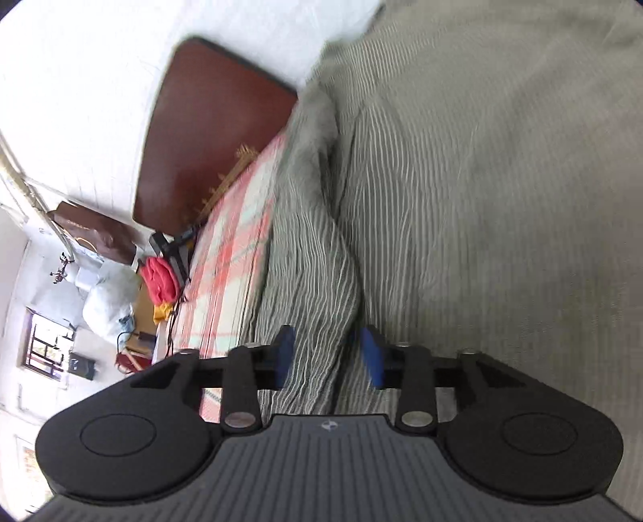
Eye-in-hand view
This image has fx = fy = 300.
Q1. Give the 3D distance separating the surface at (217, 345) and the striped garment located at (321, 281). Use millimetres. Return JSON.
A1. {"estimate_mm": 290}

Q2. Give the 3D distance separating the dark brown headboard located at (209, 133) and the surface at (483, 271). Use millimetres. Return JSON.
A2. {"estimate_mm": 529}

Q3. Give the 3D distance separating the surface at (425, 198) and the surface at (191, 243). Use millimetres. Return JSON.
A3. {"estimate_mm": 796}

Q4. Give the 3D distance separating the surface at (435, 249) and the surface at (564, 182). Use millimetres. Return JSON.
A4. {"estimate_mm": 72}

